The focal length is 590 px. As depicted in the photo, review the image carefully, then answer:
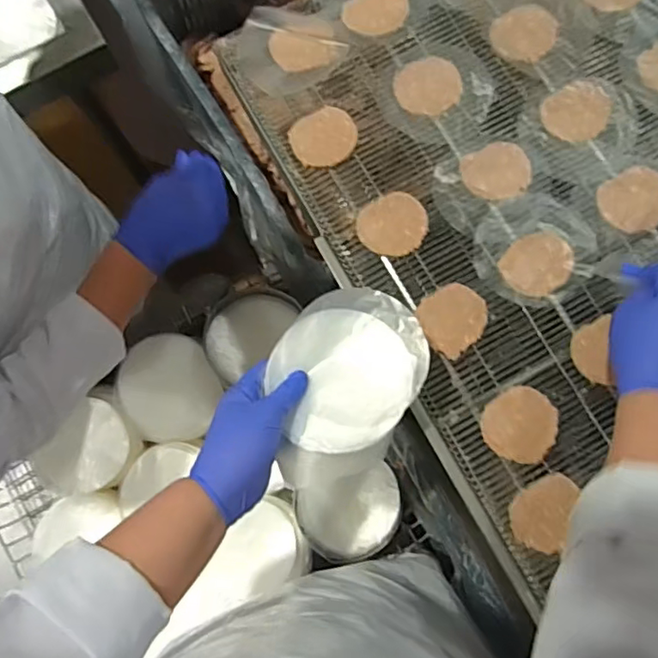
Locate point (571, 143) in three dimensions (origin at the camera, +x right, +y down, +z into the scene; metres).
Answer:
(0.262, -0.200, 0.632)

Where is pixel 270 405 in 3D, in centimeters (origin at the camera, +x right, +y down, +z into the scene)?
(-4.7, 6.1, 47.2)

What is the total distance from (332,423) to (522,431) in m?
0.20

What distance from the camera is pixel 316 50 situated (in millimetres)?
660

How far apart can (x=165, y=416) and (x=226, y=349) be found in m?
0.13

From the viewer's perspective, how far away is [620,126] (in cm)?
62.5

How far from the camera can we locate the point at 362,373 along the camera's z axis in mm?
502

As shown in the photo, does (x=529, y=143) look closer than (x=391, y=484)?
Yes

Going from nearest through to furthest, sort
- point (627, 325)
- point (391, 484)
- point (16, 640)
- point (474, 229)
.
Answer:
point (16, 640) → point (627, 325) → point (474, 229) → point (391, 484)

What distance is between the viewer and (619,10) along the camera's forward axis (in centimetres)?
65.6

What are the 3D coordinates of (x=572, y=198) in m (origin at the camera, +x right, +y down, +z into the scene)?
(0.257, -0.137, 0.619)

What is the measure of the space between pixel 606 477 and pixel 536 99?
41.9 centimetres

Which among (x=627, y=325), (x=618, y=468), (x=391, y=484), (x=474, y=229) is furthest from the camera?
(x=391, y=484)

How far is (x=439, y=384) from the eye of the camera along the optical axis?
58.7 cm

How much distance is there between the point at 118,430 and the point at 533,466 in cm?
53.2

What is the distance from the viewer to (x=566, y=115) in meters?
0.63

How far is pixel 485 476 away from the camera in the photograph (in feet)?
1.87

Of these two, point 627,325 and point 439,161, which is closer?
point 627,325

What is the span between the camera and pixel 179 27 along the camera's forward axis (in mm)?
921

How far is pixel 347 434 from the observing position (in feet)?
1.58

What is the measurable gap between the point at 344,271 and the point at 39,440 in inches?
13.48

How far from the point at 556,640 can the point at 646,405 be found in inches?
6.95
